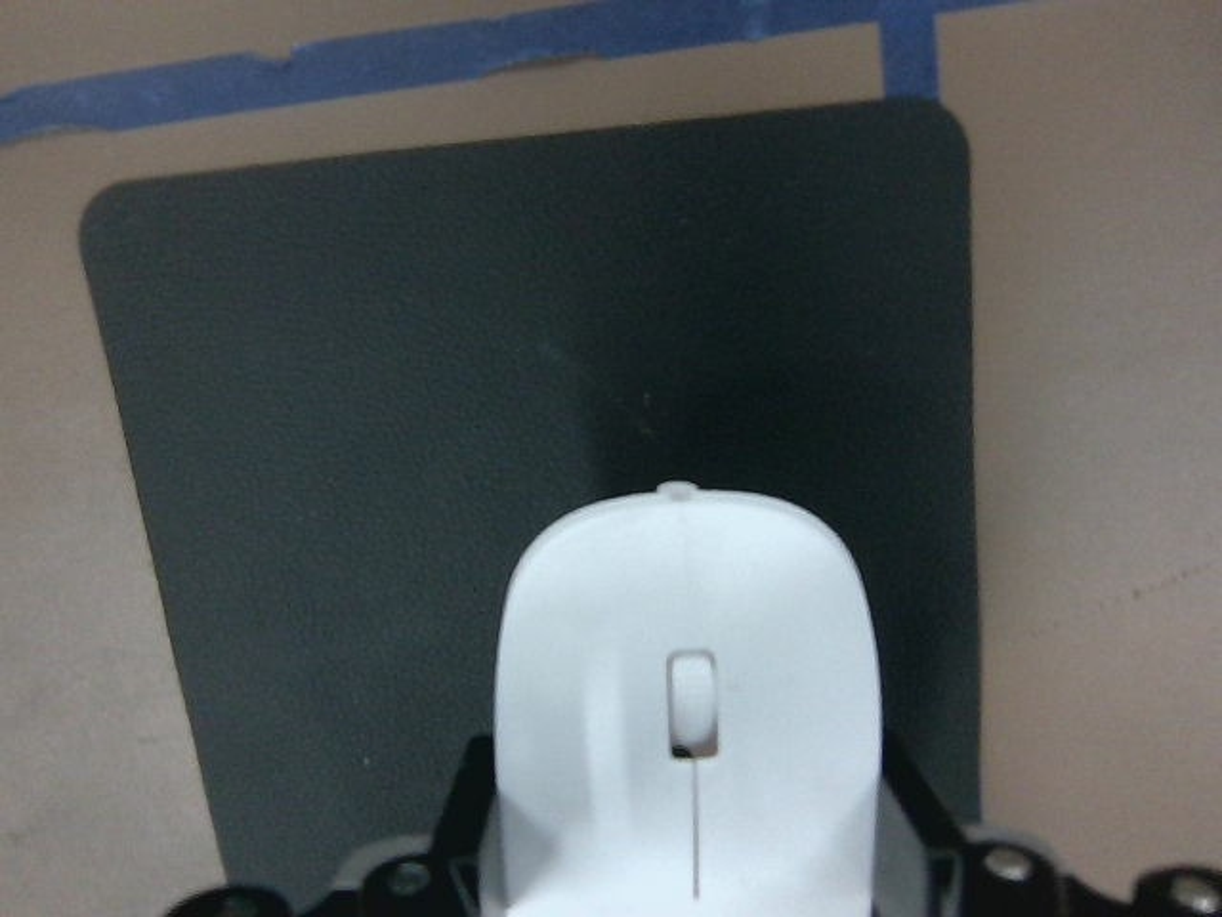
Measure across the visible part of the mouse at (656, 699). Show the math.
Real span ≈ 5.8 cm
Edge pixels: (495, 699), (879, 699)
Span in pixels = 879 - 495 = 384 px
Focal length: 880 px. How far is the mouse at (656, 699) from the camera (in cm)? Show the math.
Distance from the camera = focal length × real span / span in pixels = 880 × 5.8 / 384 = 13.3 cm
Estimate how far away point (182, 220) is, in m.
0.16
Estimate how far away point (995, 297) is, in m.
0.17
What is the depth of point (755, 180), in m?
0.16
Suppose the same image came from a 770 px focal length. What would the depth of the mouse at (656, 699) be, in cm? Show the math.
Distance from the camera = focal length × real span / span in pixels = 770 × 5.8 / 384 = 11.6 cm
